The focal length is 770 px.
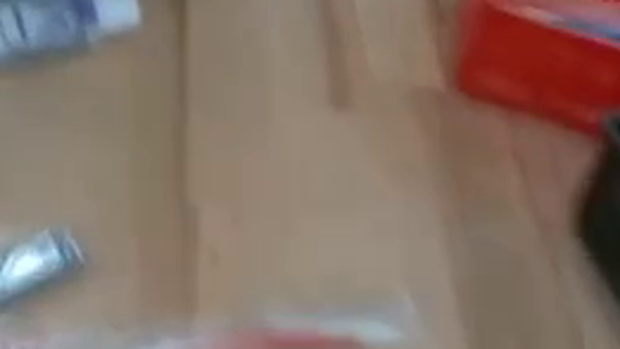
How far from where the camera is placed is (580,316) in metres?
0.337

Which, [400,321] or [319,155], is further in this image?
[319,155]

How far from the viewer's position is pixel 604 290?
1.148 feet

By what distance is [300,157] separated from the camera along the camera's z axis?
349 millimetres

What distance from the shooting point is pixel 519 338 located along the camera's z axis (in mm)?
319

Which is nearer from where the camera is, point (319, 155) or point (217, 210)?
point (217, 210)

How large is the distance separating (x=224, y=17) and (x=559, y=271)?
7.86 inches

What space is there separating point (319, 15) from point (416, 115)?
79mm

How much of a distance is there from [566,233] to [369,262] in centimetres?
10.1

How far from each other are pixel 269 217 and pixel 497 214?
108mm

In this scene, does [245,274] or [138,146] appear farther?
[138,146]

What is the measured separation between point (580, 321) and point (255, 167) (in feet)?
0.492

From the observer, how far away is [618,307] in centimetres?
34.6

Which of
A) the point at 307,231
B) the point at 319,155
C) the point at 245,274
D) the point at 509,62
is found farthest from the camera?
the point at 509,62

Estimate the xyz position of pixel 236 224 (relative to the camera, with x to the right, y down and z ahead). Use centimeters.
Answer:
(-3.1, 2.1, 31.4)

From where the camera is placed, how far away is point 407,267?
0.326m

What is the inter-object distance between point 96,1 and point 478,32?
0.176 metres

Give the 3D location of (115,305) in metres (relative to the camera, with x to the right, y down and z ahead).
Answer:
(-0.071, 0.047, 0.272)

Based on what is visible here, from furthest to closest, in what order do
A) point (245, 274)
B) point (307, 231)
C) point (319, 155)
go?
1. point (319, 155)
2. point (307, 231)
3. point (245, 274)

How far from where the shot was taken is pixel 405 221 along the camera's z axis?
34.3cm

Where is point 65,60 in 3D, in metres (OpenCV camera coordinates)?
(-0.111, -0.052, 0.345)

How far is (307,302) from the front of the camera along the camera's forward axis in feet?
0.980

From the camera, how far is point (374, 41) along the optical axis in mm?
419
